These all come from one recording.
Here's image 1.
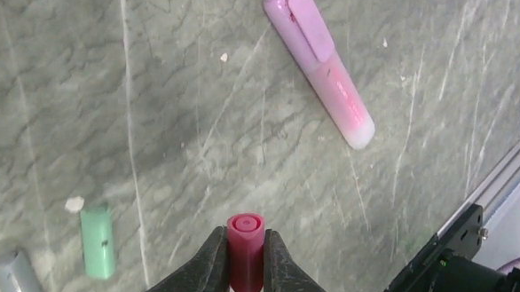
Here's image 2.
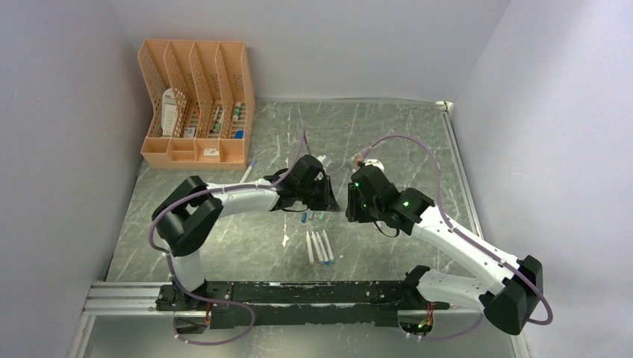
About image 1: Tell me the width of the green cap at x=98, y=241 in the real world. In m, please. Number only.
0.012

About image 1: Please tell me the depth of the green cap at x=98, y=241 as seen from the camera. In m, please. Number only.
0.162

